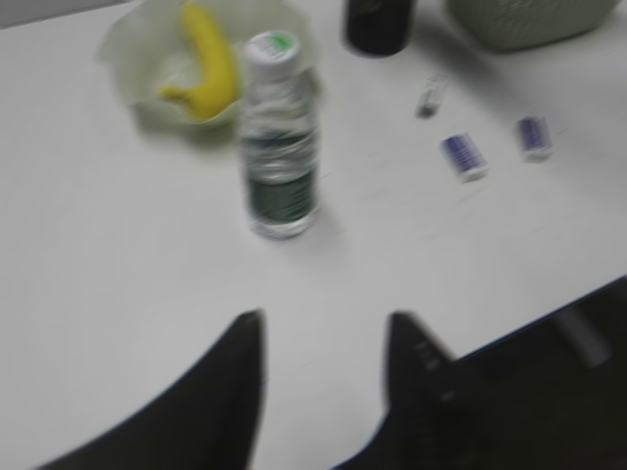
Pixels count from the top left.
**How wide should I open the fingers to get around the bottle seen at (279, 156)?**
5.4 centimetres

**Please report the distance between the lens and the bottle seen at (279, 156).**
32.5 centimetres

